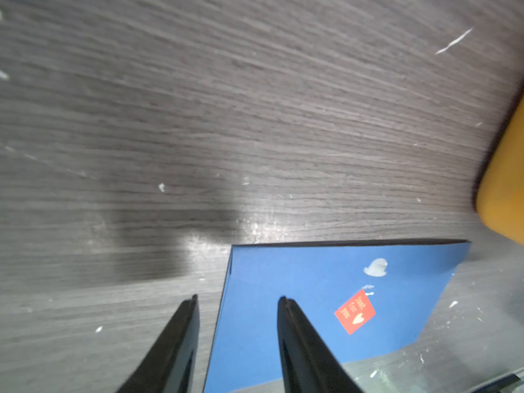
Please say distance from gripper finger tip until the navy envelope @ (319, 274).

0.068 m

